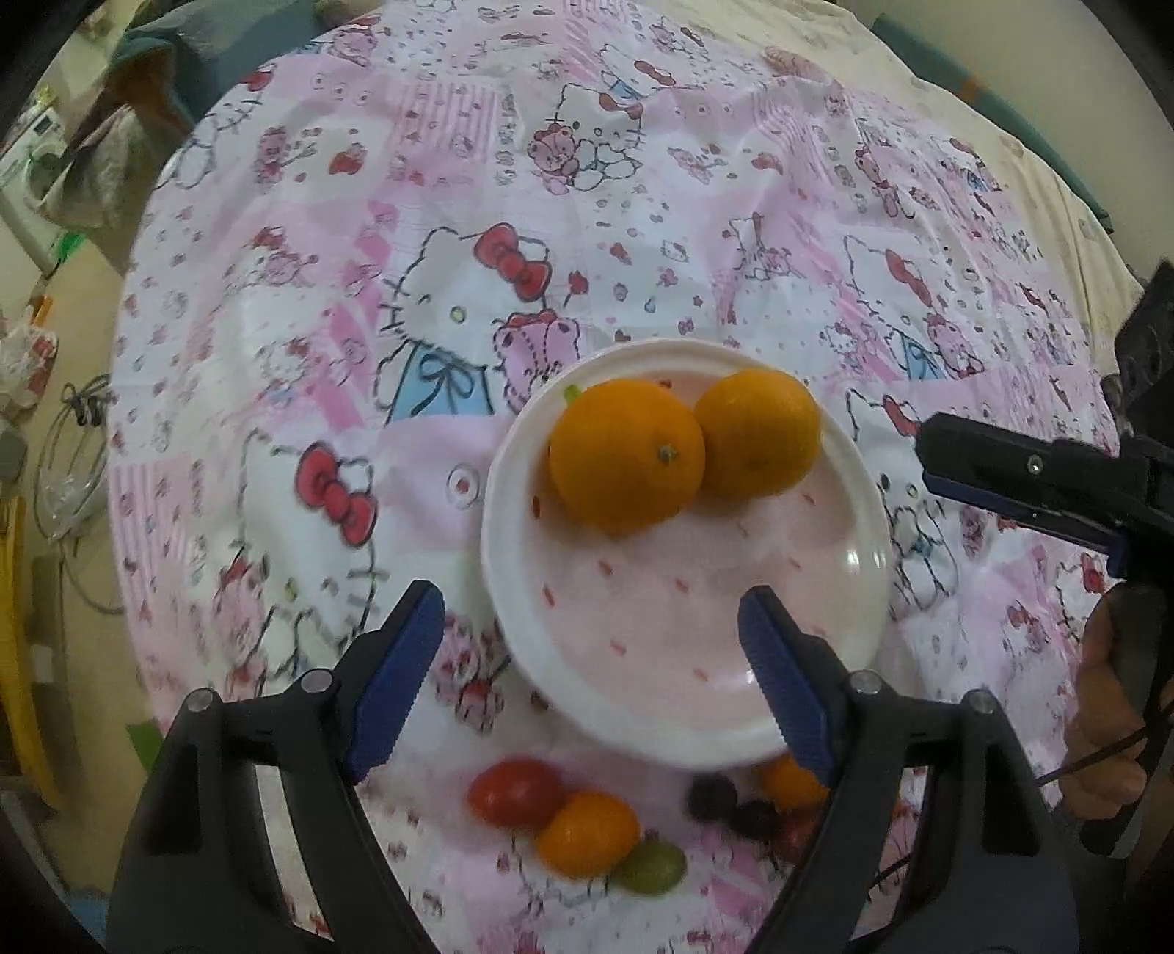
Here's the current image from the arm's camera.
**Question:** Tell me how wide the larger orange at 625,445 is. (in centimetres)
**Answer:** I'd put it at 6 centimetres.

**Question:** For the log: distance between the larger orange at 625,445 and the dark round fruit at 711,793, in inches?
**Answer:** 6 inches

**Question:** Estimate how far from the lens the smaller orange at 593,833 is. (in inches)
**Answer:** Roughly 5 inches.

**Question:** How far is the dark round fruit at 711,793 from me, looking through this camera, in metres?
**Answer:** Roughly 0.16 metres.

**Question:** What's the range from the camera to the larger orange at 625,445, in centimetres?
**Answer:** 16 centimetres or so.

